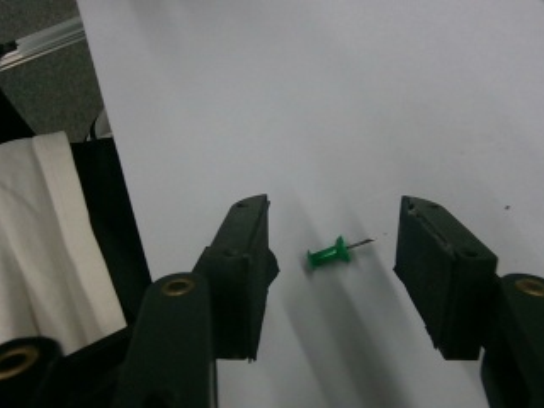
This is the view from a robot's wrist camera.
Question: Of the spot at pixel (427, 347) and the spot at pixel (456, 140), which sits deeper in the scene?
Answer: Looks like the spot at pixel (456, 140).

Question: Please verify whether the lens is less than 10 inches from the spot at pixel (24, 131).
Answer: No

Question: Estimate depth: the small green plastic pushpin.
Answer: 4.8 inches.

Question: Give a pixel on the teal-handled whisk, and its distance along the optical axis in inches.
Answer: I don't see any teal-handled whisk in this image.

